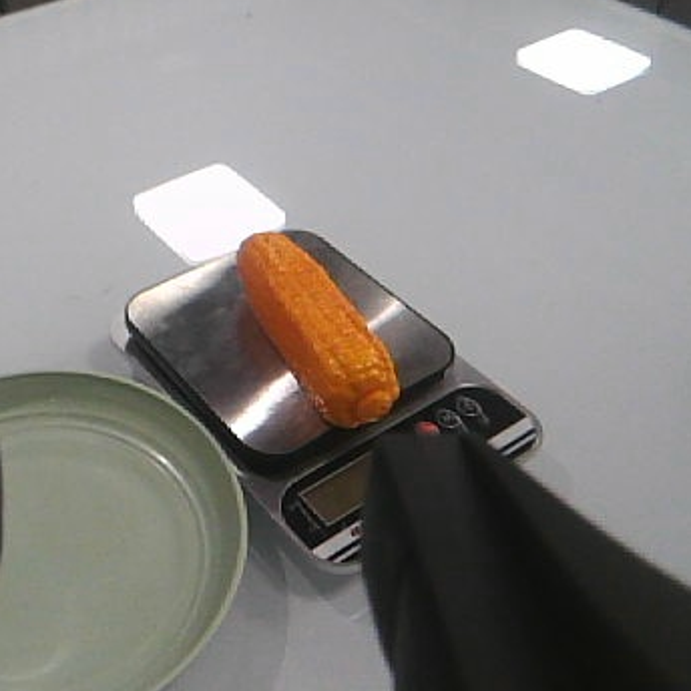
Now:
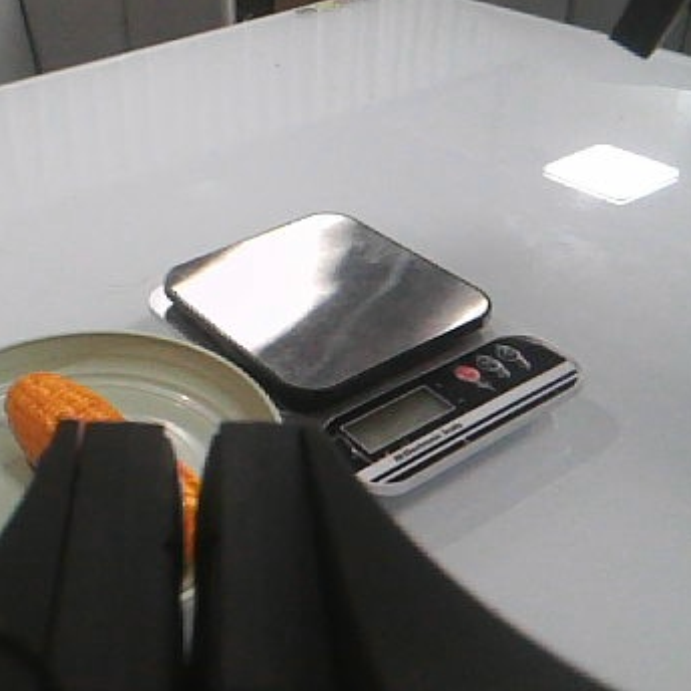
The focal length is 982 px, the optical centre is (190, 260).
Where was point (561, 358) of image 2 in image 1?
[521, 414]
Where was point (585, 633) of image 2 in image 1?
out of view
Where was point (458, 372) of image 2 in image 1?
[418, 429]
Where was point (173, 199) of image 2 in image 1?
[137, 188]
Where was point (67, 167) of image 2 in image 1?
[26, 141]
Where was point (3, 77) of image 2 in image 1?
out of view
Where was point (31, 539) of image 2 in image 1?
on the gripper
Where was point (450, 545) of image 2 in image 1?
hidden
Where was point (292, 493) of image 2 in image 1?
on the gripper
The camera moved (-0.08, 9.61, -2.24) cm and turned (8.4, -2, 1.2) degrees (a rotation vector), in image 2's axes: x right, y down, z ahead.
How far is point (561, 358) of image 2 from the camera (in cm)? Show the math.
Match in image 1: (521, 414)
Lens distortion: small
With the camera's turn undone = (521, 414) rotated by (-8.4, 2, -1.2) degrees = (577, 561)
Shift in y = 561 − 358 = 203 px
Pixels from centre = 561 − 260 = 301 px
Depth = (focal length × move down − pixels from centre × move ahead) ÷ shift = (982 × 9.61 − 301 × (-2.24)) ÷ 203 = (9437.02 − (-674.24)) ÷ 203 = 10111.26 ÷ 203 = 49.8 cm
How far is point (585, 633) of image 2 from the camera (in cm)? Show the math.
Match in image 1: out of view, so can't triangulate
Estimated depth ≈ 38.7 cm
